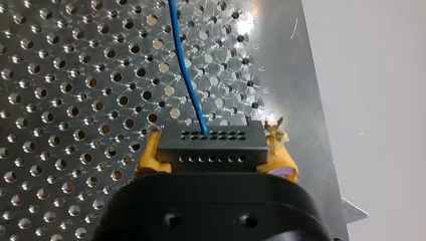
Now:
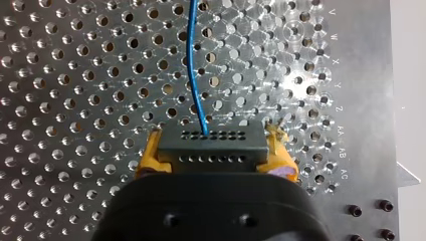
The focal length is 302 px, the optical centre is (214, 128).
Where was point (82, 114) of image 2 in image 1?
[24, 186]
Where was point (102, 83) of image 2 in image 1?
[44, 152]
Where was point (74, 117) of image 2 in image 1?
[16, 190]
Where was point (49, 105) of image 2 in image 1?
out of view
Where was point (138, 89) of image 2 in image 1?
[81, 155]
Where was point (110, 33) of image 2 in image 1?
[49, 103]
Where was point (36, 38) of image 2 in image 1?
out of view
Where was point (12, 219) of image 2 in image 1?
out of view
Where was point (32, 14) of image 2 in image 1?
out of view
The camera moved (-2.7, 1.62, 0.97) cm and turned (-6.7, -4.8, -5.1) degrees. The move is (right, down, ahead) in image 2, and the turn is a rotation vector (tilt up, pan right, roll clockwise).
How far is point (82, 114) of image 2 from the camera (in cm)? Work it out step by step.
Match in image 1: (24, 186)
Lens distortion: small
Without the rotation = (24, 186) rotated by (6.7, 4.8, 5.1) degrees = (57, 133)
Disparity in x = 57 - 82 = -25 px
Pixels from centre = 57 - 214 = -157 px
Depth = (focal length * move right - pixels from centre * move ahead) / disparity = (302 * (-2.7) - (-157) * 0.97) / (-25) = (-815.4 - (-152.29)) / (-25) = -663.11 / (-25) = 26.5 cm
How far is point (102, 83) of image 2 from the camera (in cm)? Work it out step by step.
Match in image 1: (44, 152)
Lens distortion: small
Without the rotation = (44, 152) rotated by (6.7, 4.8, 5.1) degrees = (76, 103)
Disparity in x = 76 - 102 = -26 px
Pixels from centre = 76 - 214 = -138 px
Depth = (focal length * move right - pixels from centre * move ahead) / disparity = (302 * (-2.7) - (-138) * 0.97) / (-26) = (-815.4 - (-133.86)) / (-26) = -681.54 / (-26) = 26.2 cm
